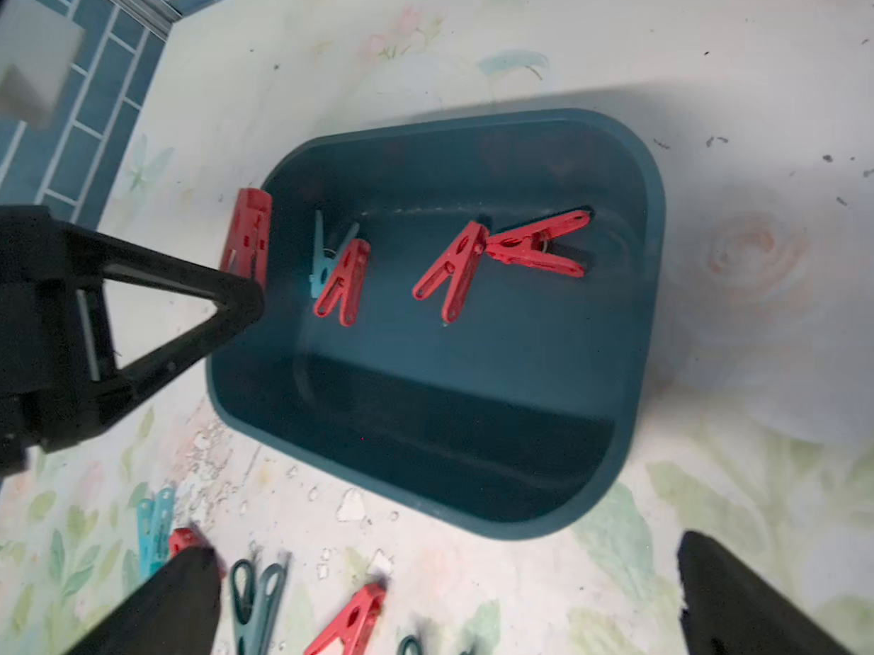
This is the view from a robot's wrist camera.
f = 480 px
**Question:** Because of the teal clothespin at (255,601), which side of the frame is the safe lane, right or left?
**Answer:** right

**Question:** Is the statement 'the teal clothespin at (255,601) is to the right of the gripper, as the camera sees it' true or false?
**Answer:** false

